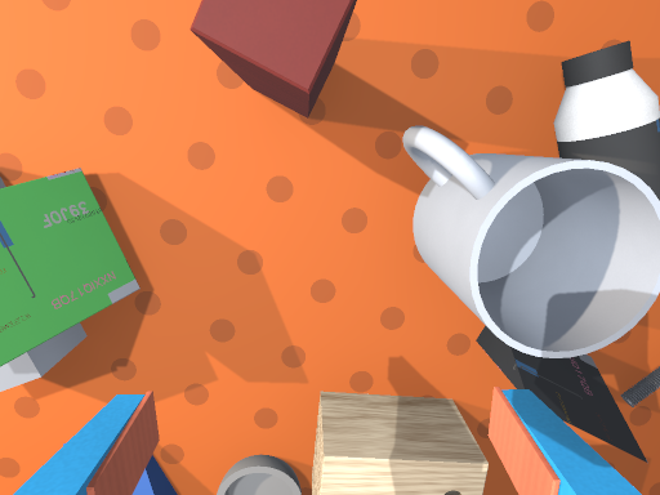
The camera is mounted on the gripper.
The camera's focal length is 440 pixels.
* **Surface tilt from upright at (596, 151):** 44 degrees
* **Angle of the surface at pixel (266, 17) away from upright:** 90 degrees
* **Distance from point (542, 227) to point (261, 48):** 0.21 m
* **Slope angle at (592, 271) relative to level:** 90 degrees
